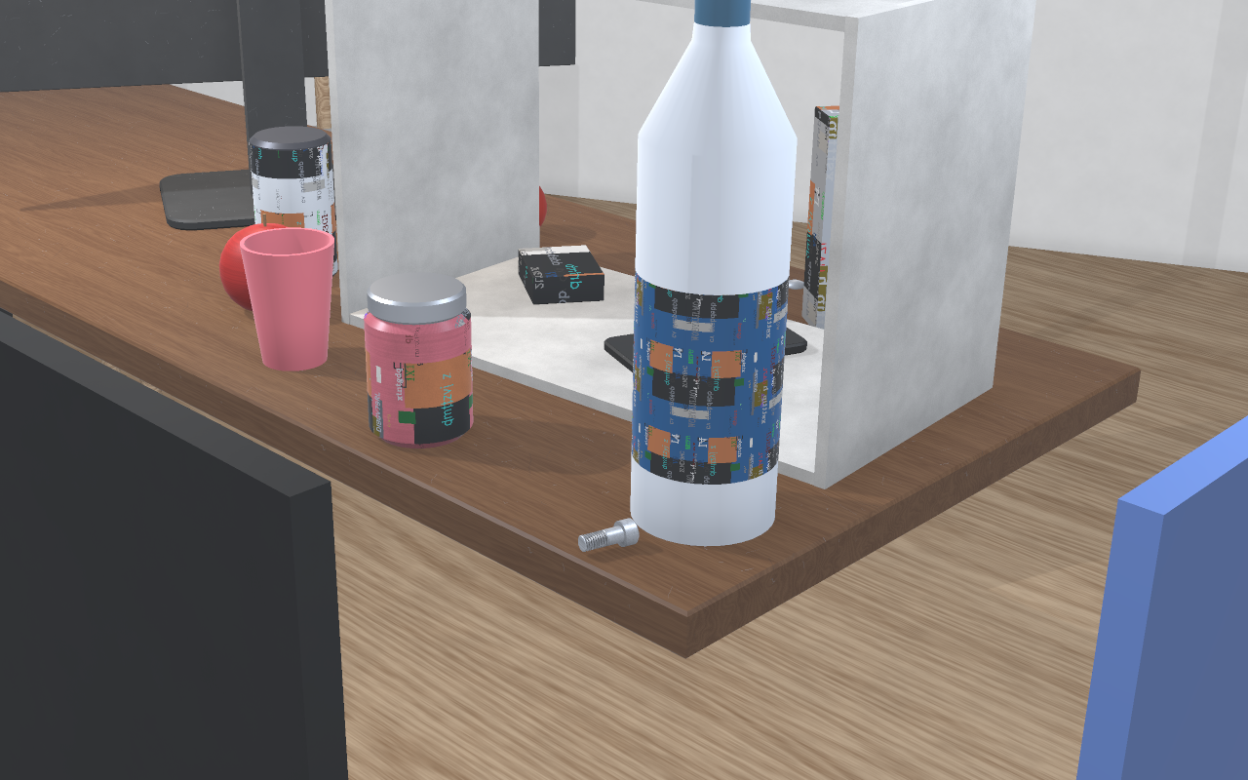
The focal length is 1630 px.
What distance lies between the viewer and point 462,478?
1.03 metres

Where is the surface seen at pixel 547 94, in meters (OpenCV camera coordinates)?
(-0.183, -0.708, 3.900)

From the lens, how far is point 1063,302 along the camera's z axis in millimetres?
3319

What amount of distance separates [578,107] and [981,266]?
112.40 inches

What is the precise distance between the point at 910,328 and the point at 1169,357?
215.8 cm

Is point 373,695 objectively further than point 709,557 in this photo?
Yes

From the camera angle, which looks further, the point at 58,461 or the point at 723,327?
the point at 723,327

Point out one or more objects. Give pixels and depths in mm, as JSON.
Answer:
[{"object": "bottle", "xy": [711, 291], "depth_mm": 890}, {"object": "bolt", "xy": [610, 536], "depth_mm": 938}]

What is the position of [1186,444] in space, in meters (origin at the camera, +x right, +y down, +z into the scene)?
(0.926, 0.089, 2.684)

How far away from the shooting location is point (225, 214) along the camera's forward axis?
1.51 metres

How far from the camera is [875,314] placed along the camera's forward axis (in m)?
1.01

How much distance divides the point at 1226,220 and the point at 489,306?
2.62 meters

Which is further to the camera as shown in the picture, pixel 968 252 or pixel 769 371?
pixel 968 252

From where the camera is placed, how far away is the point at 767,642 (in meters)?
2.09

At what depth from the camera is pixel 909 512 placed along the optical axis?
1.03 meters

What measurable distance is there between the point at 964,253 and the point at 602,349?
11.08 inches

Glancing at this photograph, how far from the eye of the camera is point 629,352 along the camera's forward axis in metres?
1.19

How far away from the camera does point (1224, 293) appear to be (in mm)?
3387
